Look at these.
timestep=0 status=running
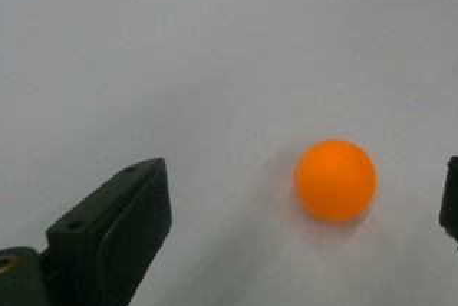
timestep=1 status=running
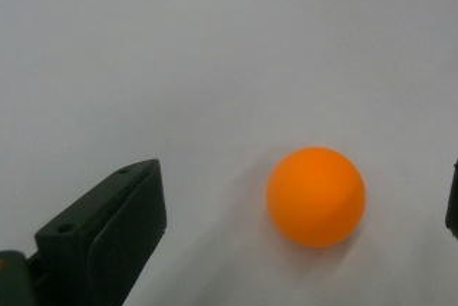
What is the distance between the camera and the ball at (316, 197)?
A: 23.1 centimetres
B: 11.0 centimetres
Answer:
B
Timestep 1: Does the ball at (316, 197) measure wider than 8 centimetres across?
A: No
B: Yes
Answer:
A
